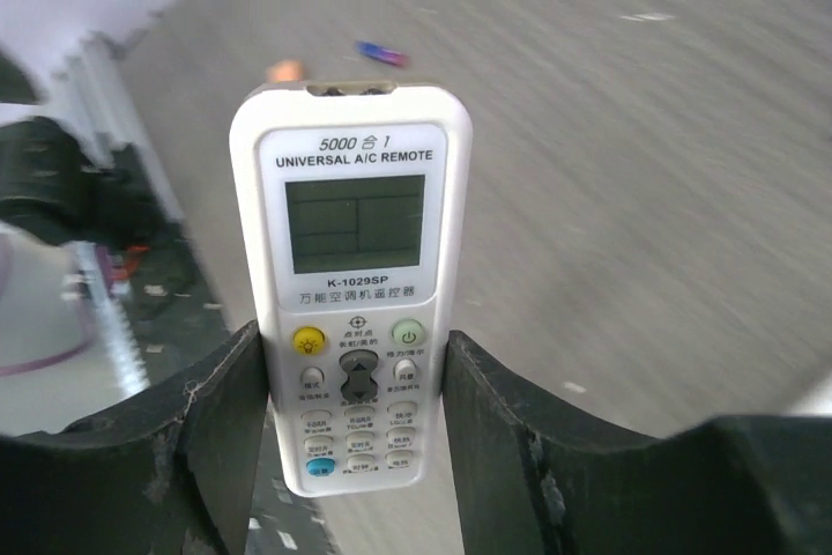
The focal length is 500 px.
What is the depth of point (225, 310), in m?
0.43
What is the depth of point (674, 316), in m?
0.28
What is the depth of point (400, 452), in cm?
14.6
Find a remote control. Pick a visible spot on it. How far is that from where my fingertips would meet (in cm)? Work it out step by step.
Where the fingertips would meet: pixel (356, 336), depth ≈ 14.9 cm
Remote control: pixel (348, 149), depth ≈ 9.8 cm
Forward = object depth − fingertip depth = 9.8 − 14.9 = -5.1 cm
Right of the fingertips ≈ -0.1 cm
Down from the fingertips ≈ -4.2 cm
Total distance = √(forward² + right² + down²) = √((-5.1)² + (-0.1)² + (-4.2)²) = 6.6 cm
